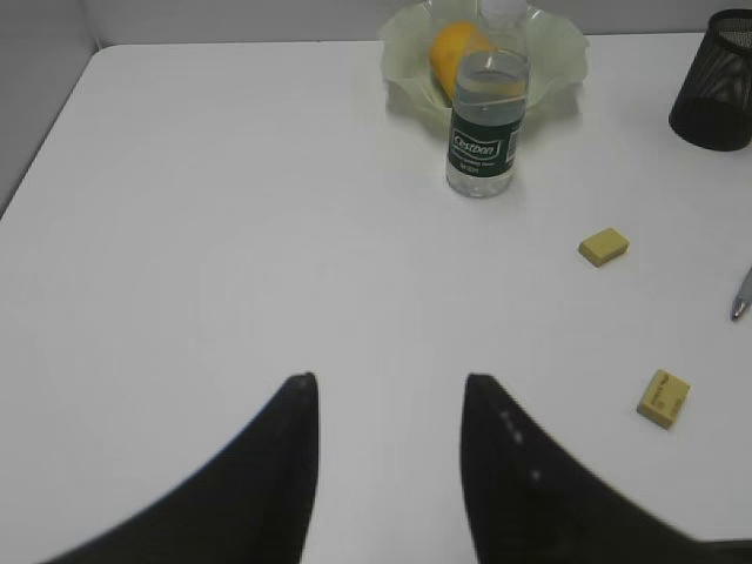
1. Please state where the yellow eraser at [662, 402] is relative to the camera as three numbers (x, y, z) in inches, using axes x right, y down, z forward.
(7.1, 3.5, 14.4)
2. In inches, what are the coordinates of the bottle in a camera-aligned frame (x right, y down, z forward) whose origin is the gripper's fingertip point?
(3.3, -6.0, 12.6)
